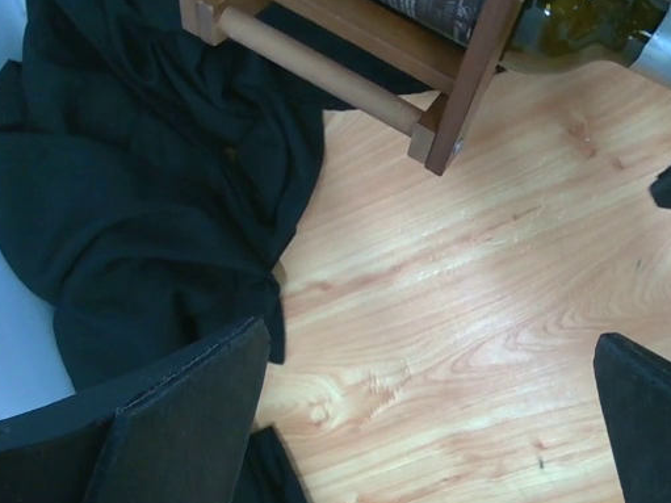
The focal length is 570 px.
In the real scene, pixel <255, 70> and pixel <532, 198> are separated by 20cm, point to point.
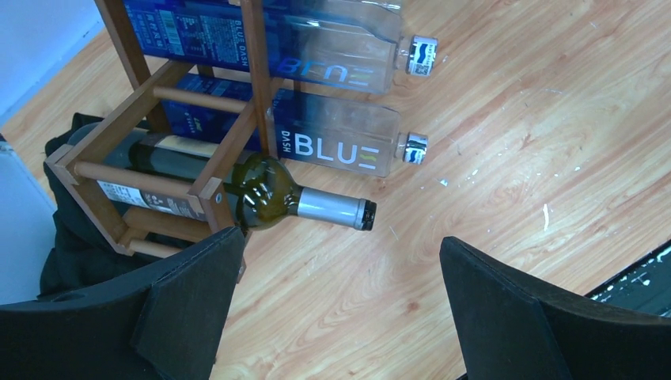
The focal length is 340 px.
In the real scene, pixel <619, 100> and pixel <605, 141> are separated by 5cm, point to point.
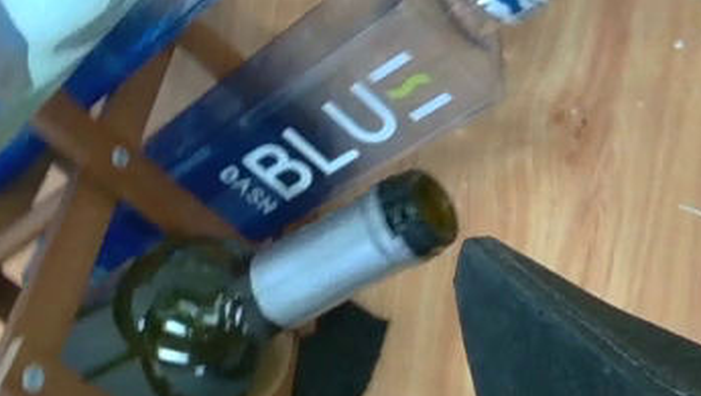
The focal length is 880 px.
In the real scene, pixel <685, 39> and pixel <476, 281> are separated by 27cm, point to point.
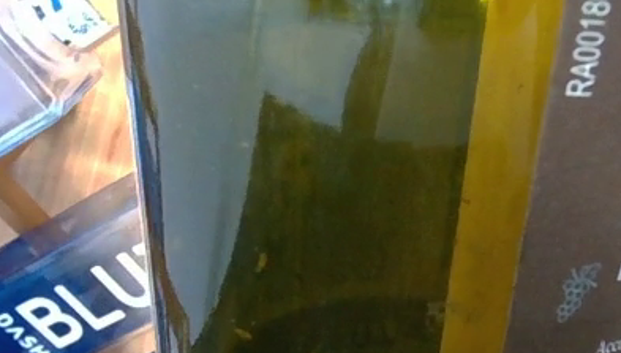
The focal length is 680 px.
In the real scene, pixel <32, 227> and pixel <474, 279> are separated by 38cm, point to point.
